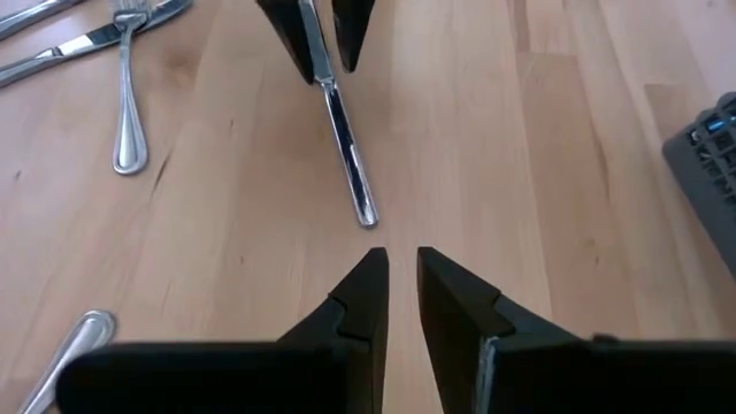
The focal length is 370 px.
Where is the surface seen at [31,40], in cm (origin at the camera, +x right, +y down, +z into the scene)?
(-25.3, -12.3, 27.9)

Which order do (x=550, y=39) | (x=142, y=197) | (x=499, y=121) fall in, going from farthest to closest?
(x=550, y=39), (x=499, y=121), (x=142, y=197)

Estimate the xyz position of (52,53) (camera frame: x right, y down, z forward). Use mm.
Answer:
(-231, -111, 271)

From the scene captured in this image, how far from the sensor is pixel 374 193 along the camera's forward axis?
0.766 feet

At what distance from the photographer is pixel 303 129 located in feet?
0.826

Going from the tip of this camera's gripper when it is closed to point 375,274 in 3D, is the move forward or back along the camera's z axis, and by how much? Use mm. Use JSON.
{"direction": "back", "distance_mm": 24}

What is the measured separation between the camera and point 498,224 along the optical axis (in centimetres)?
22.6

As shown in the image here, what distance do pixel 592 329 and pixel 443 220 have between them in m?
0.100

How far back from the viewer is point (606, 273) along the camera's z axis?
0.215 m

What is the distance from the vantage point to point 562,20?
30.2 centimetres

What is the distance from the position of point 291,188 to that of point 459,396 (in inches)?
7.08

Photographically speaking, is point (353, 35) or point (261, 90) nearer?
point (353, 35)

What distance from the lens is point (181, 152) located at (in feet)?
0.796

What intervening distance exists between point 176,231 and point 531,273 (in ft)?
0.685

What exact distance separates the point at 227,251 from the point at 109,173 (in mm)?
97

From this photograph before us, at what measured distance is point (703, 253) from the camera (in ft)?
0.724

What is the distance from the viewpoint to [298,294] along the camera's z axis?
0.678 ft

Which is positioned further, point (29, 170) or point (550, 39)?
point (550, 39)

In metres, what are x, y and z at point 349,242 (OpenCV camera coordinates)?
(-0.011, 0.022, 0.220)

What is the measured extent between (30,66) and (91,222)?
0.461 ft

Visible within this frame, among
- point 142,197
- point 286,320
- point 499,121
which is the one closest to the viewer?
point 286,320

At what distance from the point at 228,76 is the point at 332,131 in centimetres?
9.1

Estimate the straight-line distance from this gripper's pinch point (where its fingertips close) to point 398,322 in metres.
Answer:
0.103

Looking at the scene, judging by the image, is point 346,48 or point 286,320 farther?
point 346,48

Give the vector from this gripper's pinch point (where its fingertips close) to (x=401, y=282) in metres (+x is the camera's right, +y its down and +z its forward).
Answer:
(0.009, 0.025, 0.101)

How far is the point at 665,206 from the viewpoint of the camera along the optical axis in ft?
0.765

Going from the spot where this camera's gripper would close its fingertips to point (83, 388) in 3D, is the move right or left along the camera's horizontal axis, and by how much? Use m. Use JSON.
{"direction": "left", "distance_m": 0.037}
